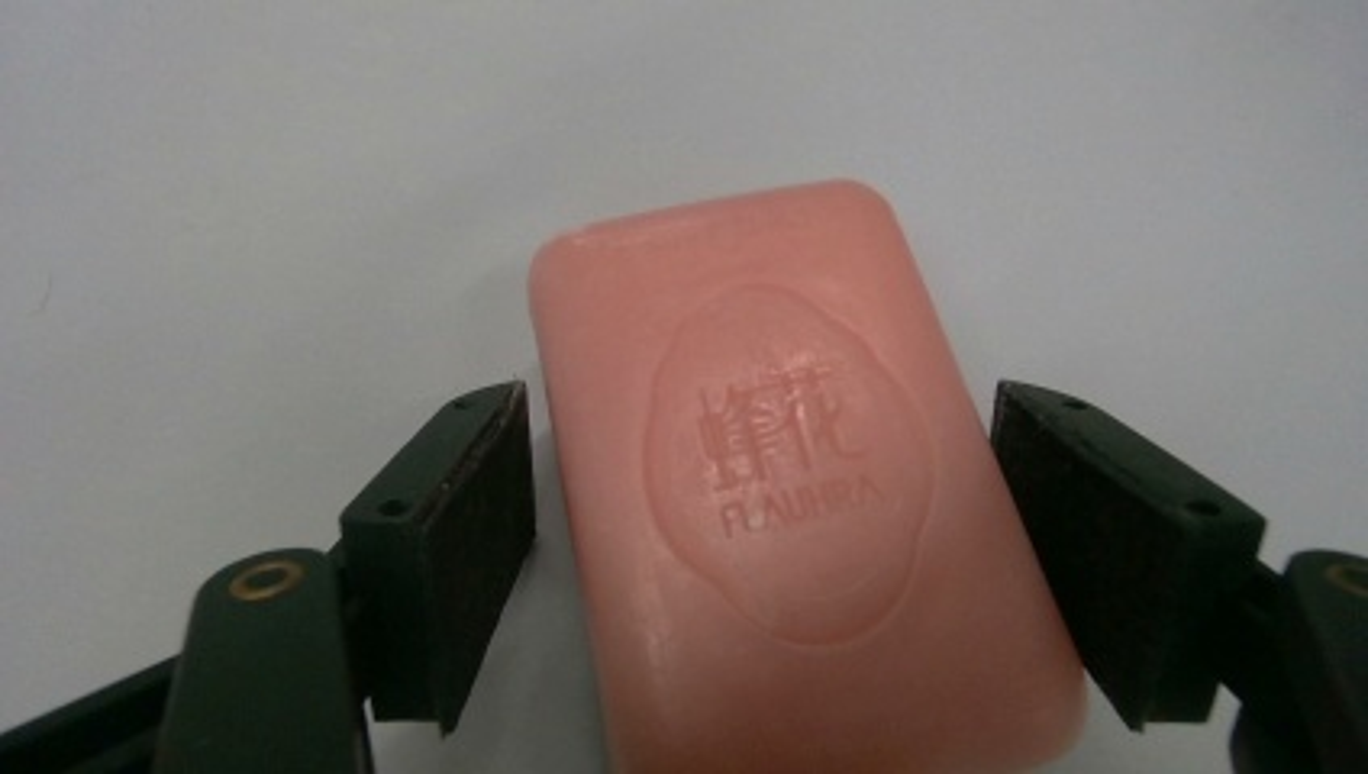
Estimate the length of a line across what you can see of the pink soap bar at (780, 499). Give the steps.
Real size ≈ 5.0 cm
Edge pixels: (572, 536), (995, 462)
Apparent size = sqrt((995 - 572)^2 + (536 - 462)^2) = 429 px
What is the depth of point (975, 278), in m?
0.121
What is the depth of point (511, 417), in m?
0.085
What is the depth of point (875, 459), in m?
0.080
